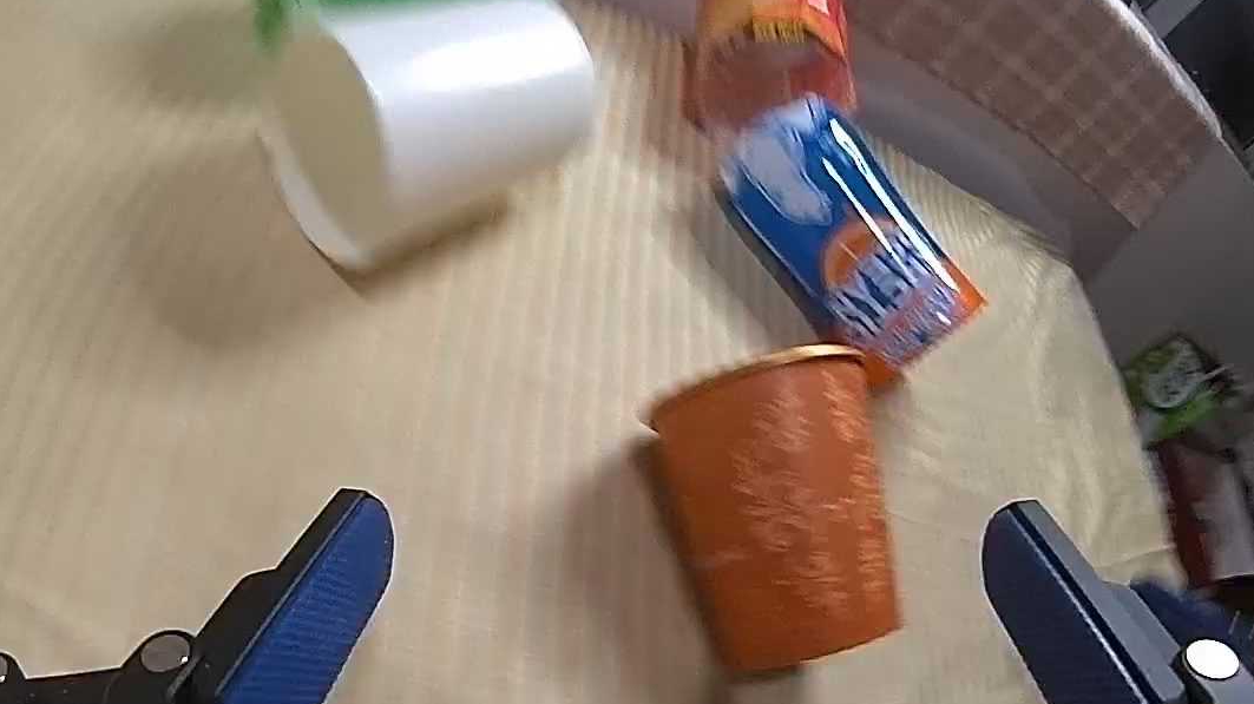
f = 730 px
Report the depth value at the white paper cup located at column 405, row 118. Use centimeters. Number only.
17.3
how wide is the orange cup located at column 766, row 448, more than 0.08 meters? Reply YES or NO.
NO.
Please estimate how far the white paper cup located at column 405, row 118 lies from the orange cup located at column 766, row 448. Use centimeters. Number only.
12.9
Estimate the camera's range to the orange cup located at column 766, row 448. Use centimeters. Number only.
19.1
